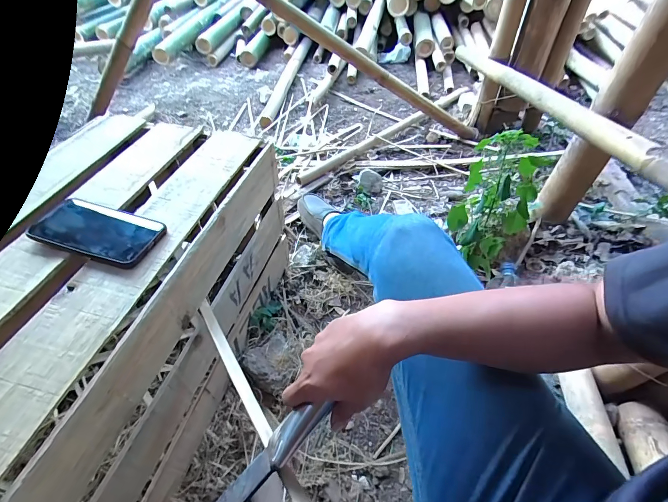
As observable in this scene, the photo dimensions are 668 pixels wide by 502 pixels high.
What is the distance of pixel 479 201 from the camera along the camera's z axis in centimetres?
71.2

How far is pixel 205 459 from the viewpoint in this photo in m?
0.577

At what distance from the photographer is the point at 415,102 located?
3.944 feet

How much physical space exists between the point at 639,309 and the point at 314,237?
28.97 inches

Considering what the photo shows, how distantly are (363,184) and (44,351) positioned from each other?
34.47 inches

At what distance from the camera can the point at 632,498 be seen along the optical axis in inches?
9.94

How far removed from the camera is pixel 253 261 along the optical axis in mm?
651

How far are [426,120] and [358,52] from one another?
1.219ft

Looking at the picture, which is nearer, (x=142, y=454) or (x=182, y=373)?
(x=142, y=454)

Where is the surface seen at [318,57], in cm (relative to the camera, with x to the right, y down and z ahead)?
(-8.5, -104.4, 182.8)

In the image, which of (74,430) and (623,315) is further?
(74,430)

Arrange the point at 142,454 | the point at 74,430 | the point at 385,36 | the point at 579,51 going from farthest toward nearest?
the point at 385,36 > the point at 579,51 > the point at 142,454 > the point at 74,430

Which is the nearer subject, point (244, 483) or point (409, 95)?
point (244, 483)

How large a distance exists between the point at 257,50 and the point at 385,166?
125.3 cm

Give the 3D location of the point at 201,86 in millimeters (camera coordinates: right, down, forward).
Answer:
(-674, -837, 1725)

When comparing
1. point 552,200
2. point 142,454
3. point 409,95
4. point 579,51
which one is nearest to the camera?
point 142,454

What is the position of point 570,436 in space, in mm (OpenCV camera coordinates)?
(240, 188, 344)

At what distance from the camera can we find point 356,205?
1.042 meters

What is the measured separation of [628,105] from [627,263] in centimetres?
58.7

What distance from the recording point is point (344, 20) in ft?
5.975

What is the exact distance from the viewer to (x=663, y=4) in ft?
1.790

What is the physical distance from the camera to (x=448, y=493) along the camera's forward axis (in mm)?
339

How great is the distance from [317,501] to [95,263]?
0.492 meters
